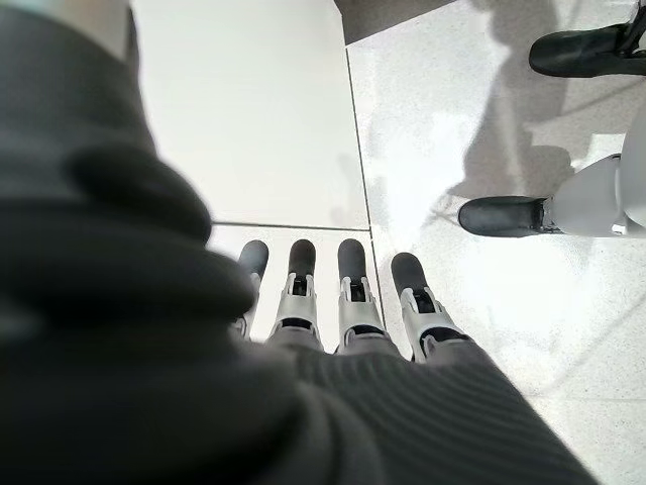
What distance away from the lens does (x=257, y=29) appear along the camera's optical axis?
0.322 m

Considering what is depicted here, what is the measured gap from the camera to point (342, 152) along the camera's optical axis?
0.483m

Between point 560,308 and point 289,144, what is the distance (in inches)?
19.18

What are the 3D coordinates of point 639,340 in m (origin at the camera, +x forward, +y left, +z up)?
(0.421, -0.495, -0.136)

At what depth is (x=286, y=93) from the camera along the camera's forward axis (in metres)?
0.357

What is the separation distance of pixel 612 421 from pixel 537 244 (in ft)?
0.923

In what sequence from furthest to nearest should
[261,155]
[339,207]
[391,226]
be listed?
[391,226] > [339,207] > [261,155]

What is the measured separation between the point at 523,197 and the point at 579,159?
0.100 m

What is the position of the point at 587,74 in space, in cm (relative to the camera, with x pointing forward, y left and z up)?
(44.3, -44.0, 26.0)

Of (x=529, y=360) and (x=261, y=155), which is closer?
(x=261, y=155)

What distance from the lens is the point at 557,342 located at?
1.530 feet

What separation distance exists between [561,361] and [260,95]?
22.79 inches

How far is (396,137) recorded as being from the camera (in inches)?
23.18

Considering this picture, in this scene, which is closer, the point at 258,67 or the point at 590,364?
the point at 258,67

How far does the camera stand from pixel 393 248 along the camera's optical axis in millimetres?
580

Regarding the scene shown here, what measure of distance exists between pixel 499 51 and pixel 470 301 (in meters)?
0.438

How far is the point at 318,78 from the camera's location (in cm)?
45.3

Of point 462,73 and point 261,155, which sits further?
point 462,73

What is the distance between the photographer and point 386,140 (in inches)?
23.47

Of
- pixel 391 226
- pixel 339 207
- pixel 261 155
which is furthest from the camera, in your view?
pixel 391 226

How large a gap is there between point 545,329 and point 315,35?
0.587m

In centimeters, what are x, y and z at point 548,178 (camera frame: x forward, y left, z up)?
(47.9, -40.1, 10.8)

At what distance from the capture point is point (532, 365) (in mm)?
480
